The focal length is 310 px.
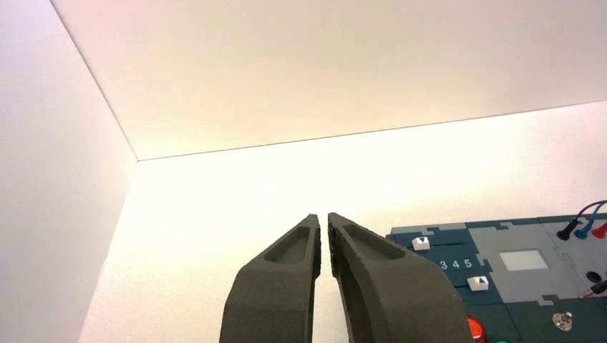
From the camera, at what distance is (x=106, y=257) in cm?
49.9

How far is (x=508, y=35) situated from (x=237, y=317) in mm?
683

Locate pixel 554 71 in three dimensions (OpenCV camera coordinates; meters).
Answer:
(0.502, -0.202, 0.612)

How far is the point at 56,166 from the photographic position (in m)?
0.424

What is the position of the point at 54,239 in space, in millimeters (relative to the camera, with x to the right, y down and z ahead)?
(-326, 88, 403)

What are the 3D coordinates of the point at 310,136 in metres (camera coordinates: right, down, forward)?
(0.016, -0.078, 0.666)

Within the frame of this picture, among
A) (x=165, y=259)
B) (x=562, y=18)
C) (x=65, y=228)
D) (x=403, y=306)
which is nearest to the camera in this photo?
(x=403, y=306)

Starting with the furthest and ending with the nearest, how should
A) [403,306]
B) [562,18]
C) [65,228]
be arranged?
[562,18]
[65,228]
[403,306]

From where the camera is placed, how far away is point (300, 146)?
64.8 centimetres

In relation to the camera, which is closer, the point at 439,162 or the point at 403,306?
the point at 403,306

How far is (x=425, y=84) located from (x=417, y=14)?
0.137 metres

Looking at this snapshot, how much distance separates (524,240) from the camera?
0.396m

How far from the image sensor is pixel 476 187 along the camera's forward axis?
532 millimetres

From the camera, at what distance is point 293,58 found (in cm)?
55.1

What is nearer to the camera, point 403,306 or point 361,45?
point 403,306

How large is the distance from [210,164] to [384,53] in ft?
1.306

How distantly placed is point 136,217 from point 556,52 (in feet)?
2.756

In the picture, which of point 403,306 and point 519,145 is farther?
point 519,145

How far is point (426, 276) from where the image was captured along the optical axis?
8.3 cm

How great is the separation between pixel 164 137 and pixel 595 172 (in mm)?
803

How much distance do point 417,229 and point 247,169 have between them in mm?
338

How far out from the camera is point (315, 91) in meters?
0.597

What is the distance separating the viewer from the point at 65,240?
1.382 ft
